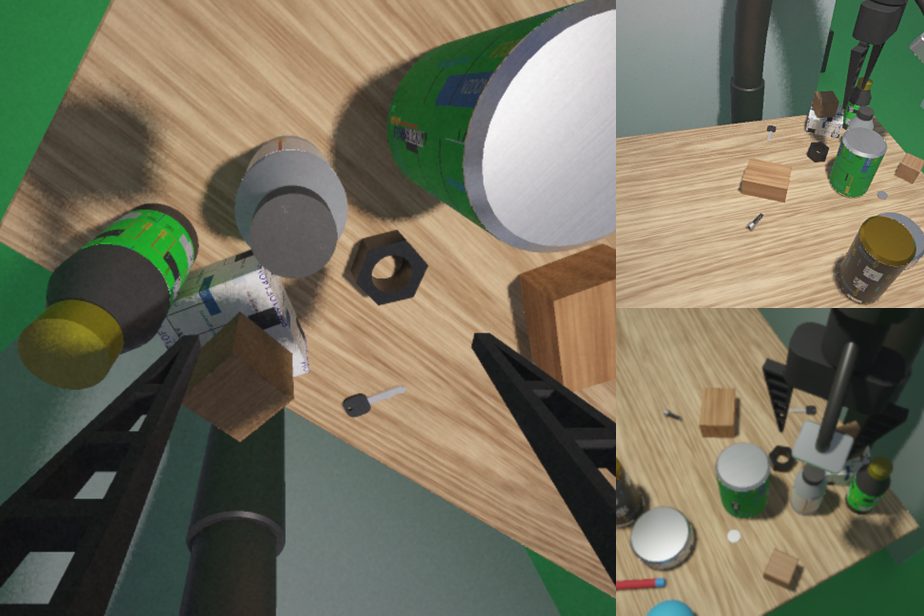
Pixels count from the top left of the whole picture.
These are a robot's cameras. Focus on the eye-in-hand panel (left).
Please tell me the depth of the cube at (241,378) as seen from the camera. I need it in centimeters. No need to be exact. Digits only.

19

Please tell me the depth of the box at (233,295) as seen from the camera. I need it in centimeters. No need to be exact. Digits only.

21

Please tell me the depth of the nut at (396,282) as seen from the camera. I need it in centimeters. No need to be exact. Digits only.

25

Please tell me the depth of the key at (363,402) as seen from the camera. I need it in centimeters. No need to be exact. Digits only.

31

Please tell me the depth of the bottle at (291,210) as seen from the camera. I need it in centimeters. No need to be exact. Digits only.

13

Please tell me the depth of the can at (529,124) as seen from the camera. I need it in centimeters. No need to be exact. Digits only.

11

